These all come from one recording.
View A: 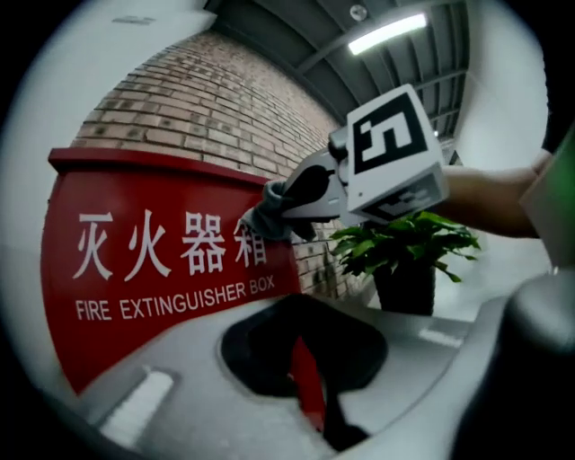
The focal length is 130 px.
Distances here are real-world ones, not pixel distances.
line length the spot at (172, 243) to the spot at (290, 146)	74.7 centimetres
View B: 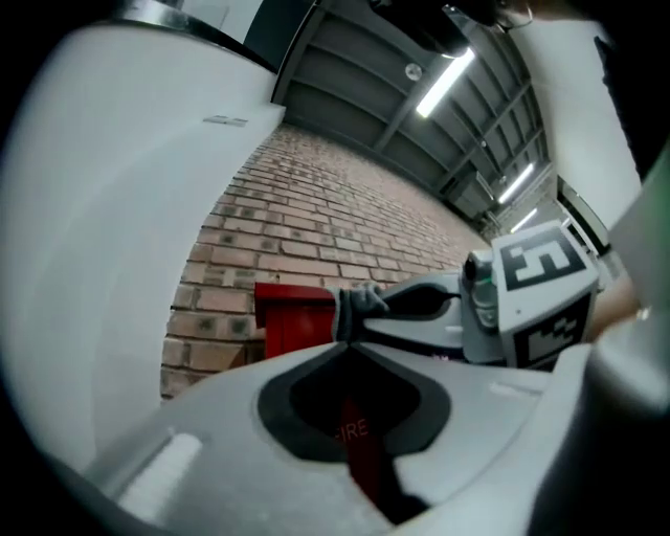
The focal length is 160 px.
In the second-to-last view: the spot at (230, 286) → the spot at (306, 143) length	97.0 centimetres
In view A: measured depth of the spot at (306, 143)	84.0 centimetres
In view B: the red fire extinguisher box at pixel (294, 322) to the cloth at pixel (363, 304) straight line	7.5 centimetres
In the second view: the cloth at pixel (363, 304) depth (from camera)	15.2 centimetres
